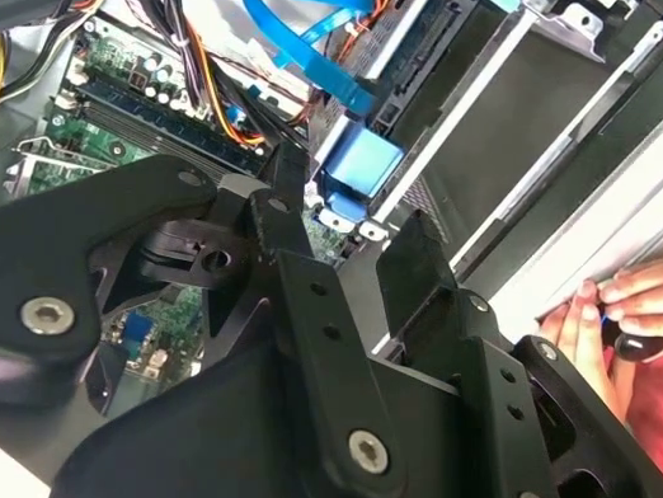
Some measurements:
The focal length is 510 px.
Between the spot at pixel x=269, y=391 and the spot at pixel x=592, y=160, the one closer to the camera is the spot at pixel x=269, y=391.
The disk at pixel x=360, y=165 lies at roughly 0.222 meters from the camera.
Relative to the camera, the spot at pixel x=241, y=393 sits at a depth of 0.074 meters.
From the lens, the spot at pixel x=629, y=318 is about 0.438 meters away.
